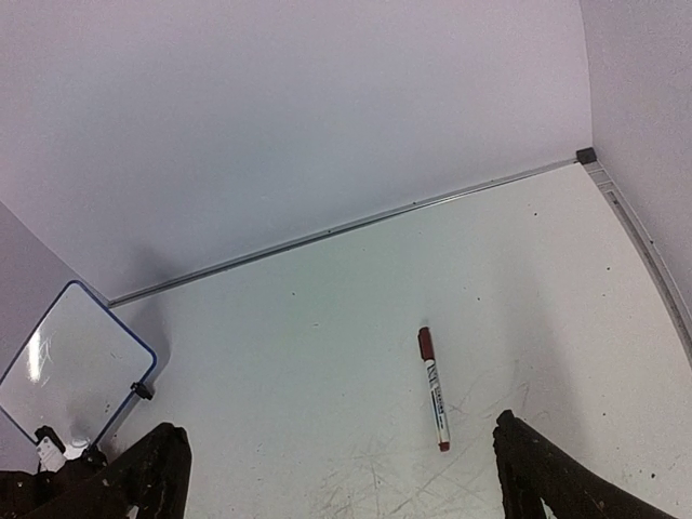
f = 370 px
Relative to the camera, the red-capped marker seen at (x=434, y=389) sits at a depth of thirty-six centimetres.
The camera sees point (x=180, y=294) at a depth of seventy centimetres.
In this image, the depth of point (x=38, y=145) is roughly fifty-two centimetres.
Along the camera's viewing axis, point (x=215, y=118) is forty-nine centimetres out.
